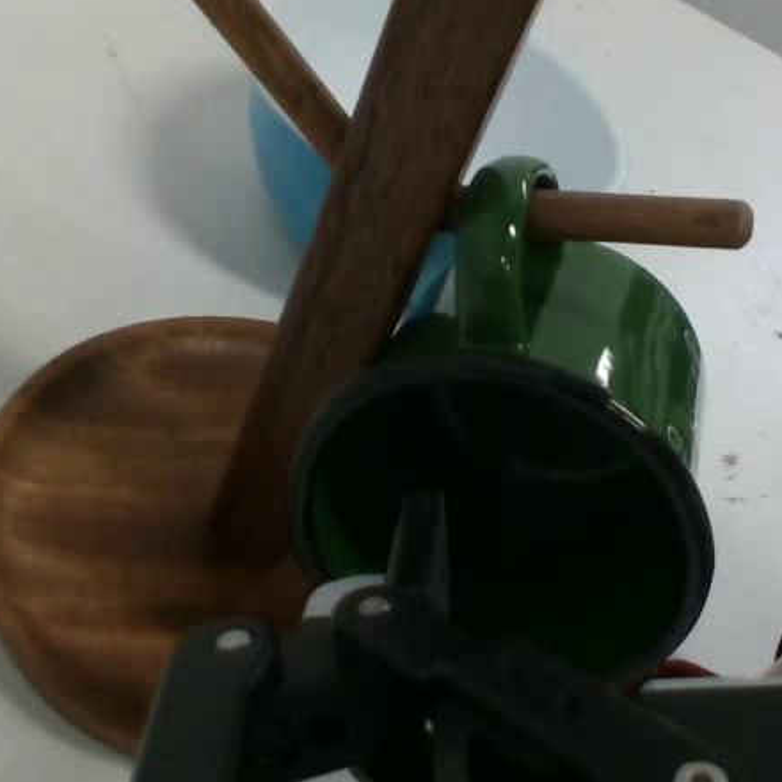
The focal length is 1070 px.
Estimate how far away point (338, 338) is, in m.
0.233
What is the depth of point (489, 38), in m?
0.188
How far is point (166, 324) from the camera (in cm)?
32.9
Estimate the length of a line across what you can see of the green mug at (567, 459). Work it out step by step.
Actual size ≈ 7.8 cm
Edge pixels: (392, 345), (712, 554)
Apparent size = √((712 − 392)² + (554 − 345)²) = 382 px
